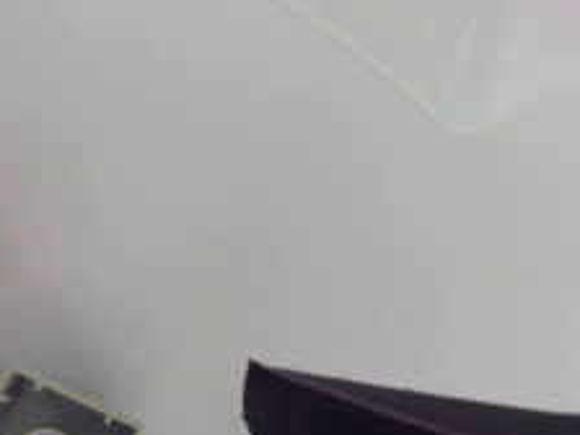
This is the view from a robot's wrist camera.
1. I want to know how far the spot at pixel (573, 86) is from the camera. Roughly is fine. Answer in a sentence.
The z-distance from the camera to the spot at pixel (573, 86) is 21 cm.
2. The spot at pixel (407, 356) is less than 30 cm from camera, true? (Y/N)
Y.
3. Give me the depth of the spot at pixel (335, 141). Roughly is fine. Answer in a sentence.
From the lens, the spot at pixel (335, 141) is about 17 cm away.
4. In the actual world, the spot at pixel (407, 356) is how far from the spot at pixel (50, 117)? Roughly is fine. Answer in a sentence.
The estimated distance from the spot at pixel (50, 117) to the spot at pixel (407, 356) is 12 cm.
5. how far is it the spot at pixel (335, 141) to the spot at pixel (130, 107)
Roughly is fine. Answer in a sentence.
Measured in 3D, the distance from the spot at pixel (335, 141) to the spot at pixel (130, 107) is 6 cm.
